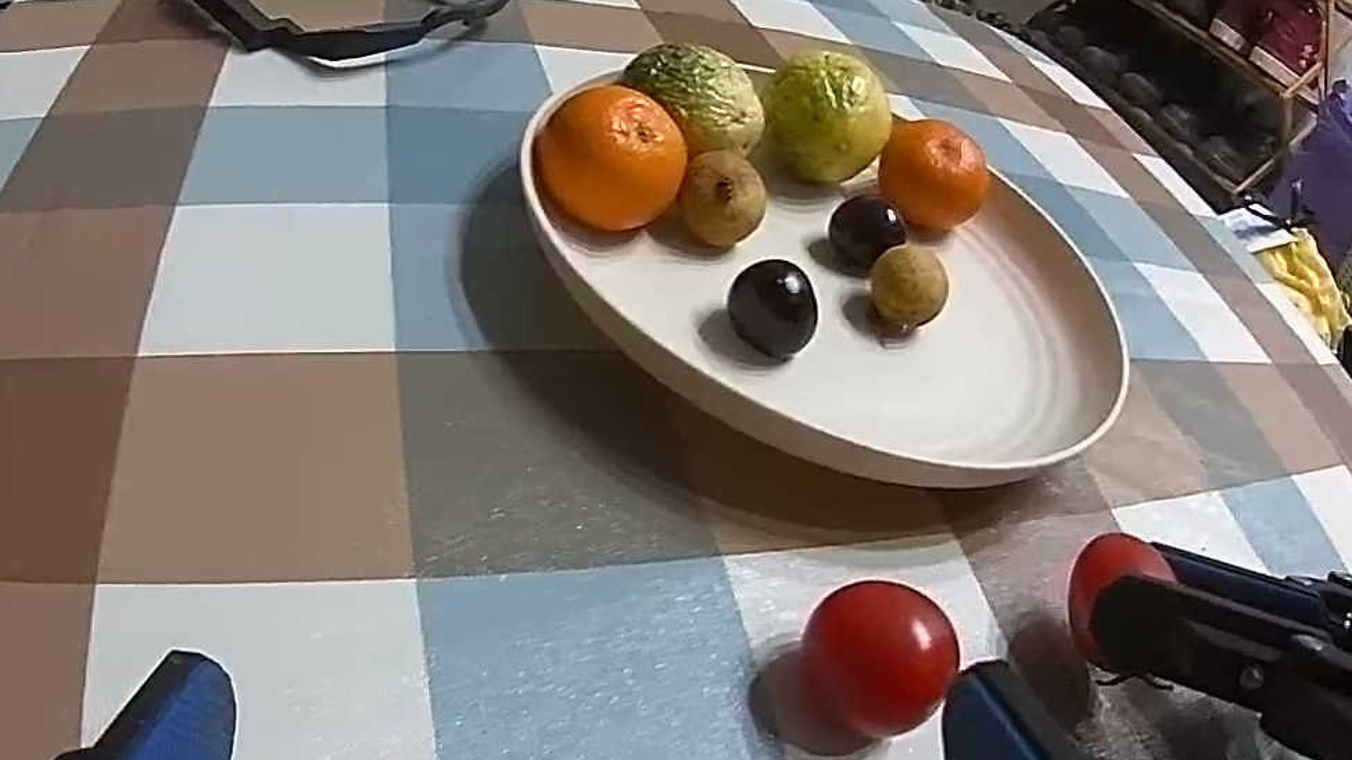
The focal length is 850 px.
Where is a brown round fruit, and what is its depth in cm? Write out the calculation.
Position in the image: (721, 197)
Edges: (722, 151), (722, 247)
Span in pixels = 247 - 151 = 96 px
Actual span: about 2.9 cm
Depth = focal length * actual span / span in pixels = 850 * 2.9 / 96 = 25.7 cm
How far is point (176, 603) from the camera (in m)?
0.15
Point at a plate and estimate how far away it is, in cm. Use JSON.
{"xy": [999, 391], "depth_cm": 23.8}
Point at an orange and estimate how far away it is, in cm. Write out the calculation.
Position in the image: (606, 154)
Edges: (559, 107), (663, 211)
Span in pixels = sqrt((663 - 559)^2 + (211 - 107)^2) = 147 px
Actual span: about 4.1 cm
Depth = focal length * actual span / span in pixels = 850 * 4.1 / 147 = 23.7 cm
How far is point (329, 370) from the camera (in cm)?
19.7
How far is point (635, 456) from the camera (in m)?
0.20
